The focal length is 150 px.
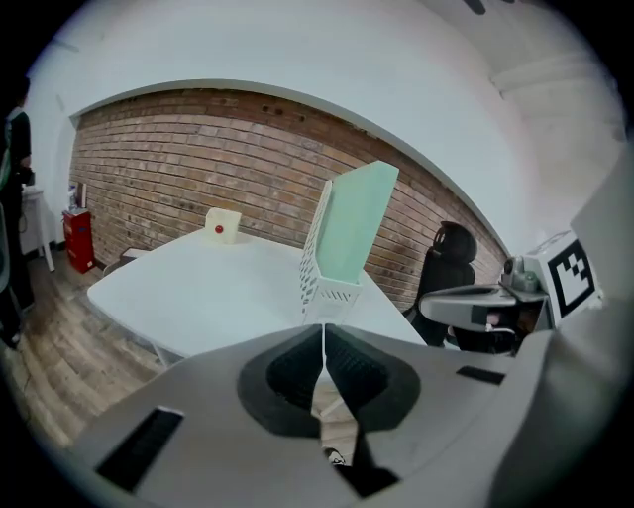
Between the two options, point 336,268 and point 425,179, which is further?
point 425,179

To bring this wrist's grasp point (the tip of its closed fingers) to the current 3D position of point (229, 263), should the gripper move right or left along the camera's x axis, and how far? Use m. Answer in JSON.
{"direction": "left", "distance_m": 0.280}

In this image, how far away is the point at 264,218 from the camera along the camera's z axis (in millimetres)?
728

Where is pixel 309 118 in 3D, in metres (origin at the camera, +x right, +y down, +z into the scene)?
(-0.048, -0.652, 0.582)

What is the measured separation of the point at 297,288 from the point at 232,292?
180mm

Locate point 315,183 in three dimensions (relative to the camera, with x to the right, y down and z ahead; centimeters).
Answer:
(-2.0, -34.6, 70.3)

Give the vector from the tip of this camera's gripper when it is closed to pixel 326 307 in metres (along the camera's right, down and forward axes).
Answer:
(0.005, 0.044, 0.148)

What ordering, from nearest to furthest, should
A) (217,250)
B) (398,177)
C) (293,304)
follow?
(293,304)
(217,250)
(398,177)

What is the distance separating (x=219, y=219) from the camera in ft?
1.559

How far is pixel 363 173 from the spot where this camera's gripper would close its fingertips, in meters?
0.241

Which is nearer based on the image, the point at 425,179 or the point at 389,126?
the point at 389,126

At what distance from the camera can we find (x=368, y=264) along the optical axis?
2.994 feet

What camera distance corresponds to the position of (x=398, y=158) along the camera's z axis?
70.1cm

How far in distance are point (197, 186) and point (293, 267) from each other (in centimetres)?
67.3

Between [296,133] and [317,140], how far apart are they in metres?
0.106

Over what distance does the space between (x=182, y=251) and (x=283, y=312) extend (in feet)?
1.187

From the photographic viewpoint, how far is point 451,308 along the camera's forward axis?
12.5 centimetres

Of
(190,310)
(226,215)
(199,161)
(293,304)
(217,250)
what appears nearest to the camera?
(190,310)

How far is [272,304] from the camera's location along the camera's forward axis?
33.2cm

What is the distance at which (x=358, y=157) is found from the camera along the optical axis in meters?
0.681

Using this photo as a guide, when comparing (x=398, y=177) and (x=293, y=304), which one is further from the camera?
(x=398, y=177)

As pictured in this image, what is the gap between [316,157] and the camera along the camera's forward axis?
2.160ft

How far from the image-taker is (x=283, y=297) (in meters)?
0.367

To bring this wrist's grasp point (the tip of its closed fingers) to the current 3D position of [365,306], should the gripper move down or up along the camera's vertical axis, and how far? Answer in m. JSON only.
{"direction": "down", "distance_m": 0.119}

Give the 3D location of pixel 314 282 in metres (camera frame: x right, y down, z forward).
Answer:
(-0.008, 0.051, 0.254)

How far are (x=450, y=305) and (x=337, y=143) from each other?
2.607 feet

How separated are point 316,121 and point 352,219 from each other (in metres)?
0.686
